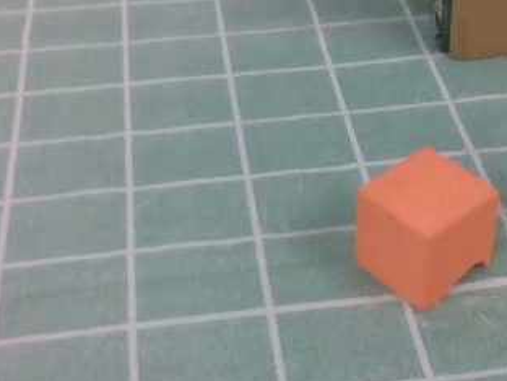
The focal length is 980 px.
What's the grasp width for the orange block at x=426, y=215?
5.1 centimeters.
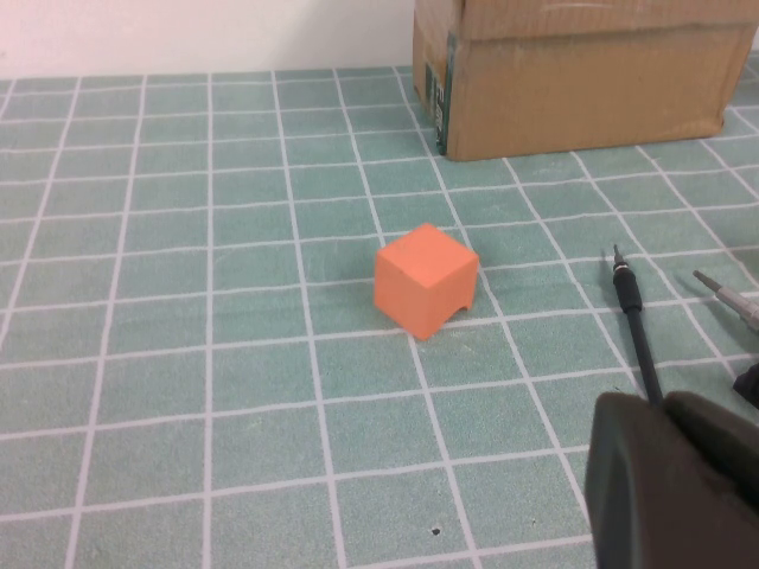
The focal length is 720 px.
What's the grasp width for the orange cube at x=425, y=272?
5.0 centimeters.
